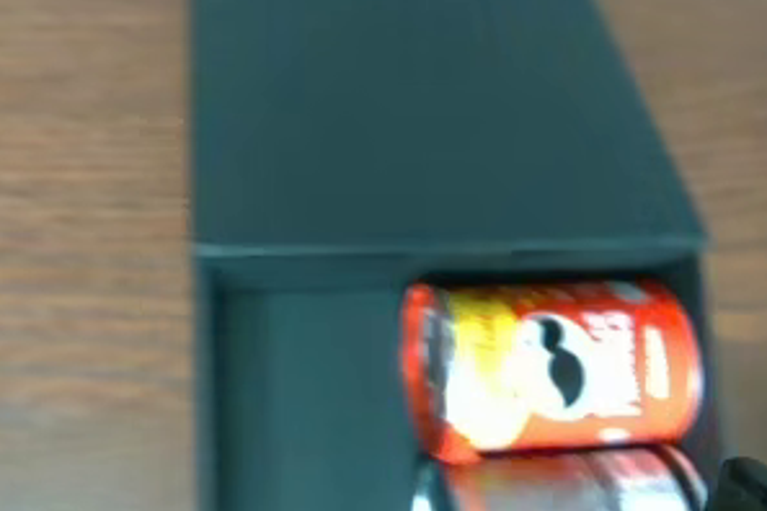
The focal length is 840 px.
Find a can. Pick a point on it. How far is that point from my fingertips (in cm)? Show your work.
Where the fingertips would meet: at (302, 499), depth ≈ 9.5 cm
Can: at (548, 367), depth ≈ 31.7 cm
Ahead = object depth − fingertip depth = 31.7 − 9.5 = 22.2 cm
Right of the fingertips ≈ 9.1 cm
Down from the fingertips ≈ 2.9 cm
Distance = √(ahead² + right² + down²) = √(22.2² + 9.1² + 2.9²) = 24.2 cm
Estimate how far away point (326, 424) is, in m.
0.367
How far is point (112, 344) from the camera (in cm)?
36.6
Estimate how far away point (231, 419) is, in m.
0.363
